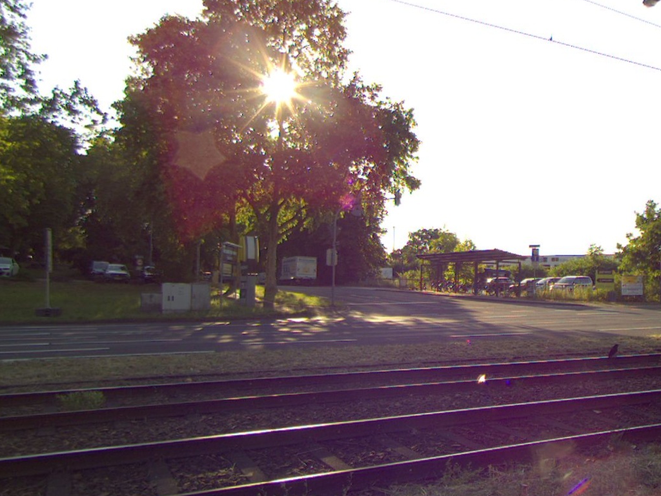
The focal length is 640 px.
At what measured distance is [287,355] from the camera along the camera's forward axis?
11134mm

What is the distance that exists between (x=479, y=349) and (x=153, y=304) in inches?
735

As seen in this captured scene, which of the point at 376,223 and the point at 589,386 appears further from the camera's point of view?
the point at 376,223

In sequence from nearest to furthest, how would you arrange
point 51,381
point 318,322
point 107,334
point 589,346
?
1. point 51,381
2. point 589,346
3. point 107,334
4. point 318,322

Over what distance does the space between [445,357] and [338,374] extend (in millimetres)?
2529

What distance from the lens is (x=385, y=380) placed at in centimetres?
975

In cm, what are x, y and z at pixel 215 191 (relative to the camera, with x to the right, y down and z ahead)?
(-564, -270, 3317)

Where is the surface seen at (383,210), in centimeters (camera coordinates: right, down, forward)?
(414, -273, 4869)

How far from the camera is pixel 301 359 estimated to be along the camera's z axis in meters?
10.8

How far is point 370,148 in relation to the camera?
37204 millimetres

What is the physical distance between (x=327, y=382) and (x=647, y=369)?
18.4ft

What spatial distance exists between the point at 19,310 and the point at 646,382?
23449 millimetres

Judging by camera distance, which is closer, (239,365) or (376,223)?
(239,365)

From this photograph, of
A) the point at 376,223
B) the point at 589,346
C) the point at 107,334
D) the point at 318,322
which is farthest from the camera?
the point at 376,223

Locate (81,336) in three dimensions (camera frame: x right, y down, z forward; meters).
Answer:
(-6.03, 2.12, 16.65)

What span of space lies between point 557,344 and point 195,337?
8.77m

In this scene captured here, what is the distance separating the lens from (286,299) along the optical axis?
35.0 m

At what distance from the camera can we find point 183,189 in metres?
36.7

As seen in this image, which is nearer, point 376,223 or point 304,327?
point 304,327

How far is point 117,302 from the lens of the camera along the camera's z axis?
93.2ft

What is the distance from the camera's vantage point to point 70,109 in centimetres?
3013

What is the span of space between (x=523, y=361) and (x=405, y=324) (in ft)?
31.8

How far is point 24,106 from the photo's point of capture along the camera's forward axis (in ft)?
91.5
